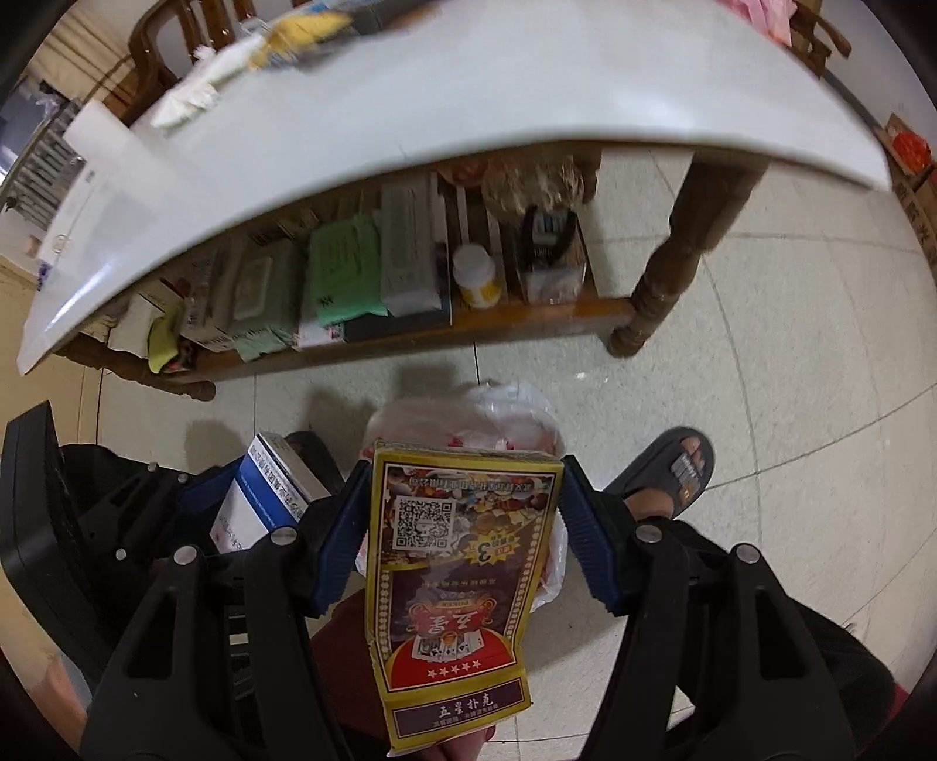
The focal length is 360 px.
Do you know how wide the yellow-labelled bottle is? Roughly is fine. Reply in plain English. Close to 5 centimetres.
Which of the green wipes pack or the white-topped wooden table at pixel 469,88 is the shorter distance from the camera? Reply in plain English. It looks like the white-topped wooden table is nearer.
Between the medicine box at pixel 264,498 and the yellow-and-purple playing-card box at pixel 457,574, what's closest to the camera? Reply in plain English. The yellow-and-purple playing-card box is the nearer one.
